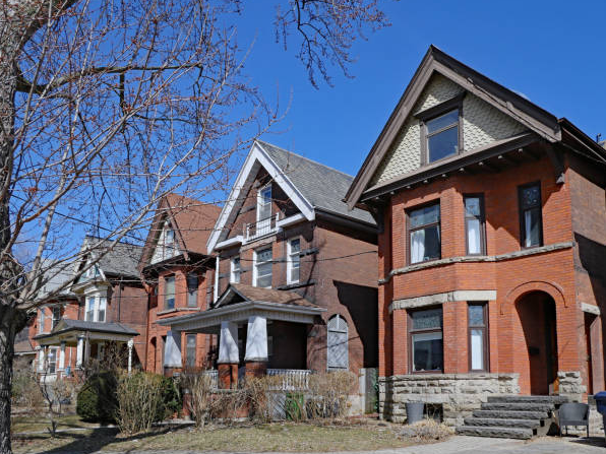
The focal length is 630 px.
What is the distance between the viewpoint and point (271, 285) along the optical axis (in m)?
24.6

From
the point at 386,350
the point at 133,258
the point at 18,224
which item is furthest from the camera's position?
the point at 386,350

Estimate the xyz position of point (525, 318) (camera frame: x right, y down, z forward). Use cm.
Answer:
(581, 239, 1637)

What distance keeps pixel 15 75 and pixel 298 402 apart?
12611mm

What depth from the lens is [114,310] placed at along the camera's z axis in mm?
35090

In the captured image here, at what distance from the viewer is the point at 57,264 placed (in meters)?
7.45

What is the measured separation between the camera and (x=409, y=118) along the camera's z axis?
63.3 ft

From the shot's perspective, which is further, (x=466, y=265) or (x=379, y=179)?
(x=379, y=179)

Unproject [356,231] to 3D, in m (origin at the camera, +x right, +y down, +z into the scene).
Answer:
(2.07, 0.16, 24.26)

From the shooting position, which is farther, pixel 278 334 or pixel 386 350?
pixel 278 334

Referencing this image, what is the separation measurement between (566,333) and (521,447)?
3.80 meters

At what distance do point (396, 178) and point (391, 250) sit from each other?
7.47 ft

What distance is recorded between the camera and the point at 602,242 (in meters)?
16.6

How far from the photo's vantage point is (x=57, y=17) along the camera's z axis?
7314 millimetres

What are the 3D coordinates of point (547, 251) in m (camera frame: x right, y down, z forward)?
(6.10, 0.61, 15.60)

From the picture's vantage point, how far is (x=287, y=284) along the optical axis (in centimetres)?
2376

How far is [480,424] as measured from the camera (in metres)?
14.4

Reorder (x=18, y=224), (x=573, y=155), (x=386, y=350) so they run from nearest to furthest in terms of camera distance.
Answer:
(x=18, y=224) → (x=573, y=155) → (x=386, y=350)

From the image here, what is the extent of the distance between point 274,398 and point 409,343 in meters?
4.16

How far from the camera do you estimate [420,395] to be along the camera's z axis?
16.9 m

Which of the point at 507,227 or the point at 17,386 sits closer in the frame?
the point at 507,227

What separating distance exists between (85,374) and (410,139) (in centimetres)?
1554

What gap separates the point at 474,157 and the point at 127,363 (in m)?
23.6
